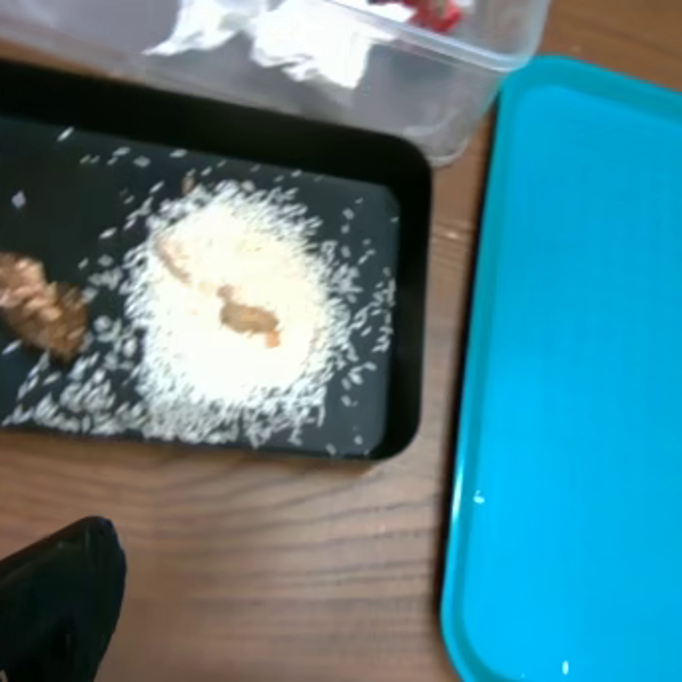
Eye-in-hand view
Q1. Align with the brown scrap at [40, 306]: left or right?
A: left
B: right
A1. A

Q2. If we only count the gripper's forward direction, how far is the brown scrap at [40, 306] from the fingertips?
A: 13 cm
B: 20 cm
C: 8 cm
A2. B

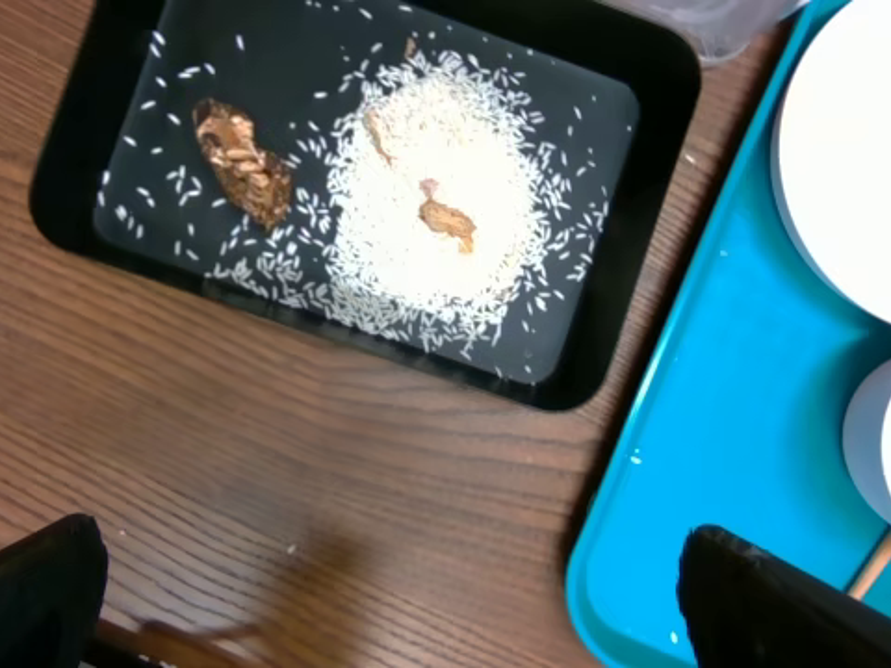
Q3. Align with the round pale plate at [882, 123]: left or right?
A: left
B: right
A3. B

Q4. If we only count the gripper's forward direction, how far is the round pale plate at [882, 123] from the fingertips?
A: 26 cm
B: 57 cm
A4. A

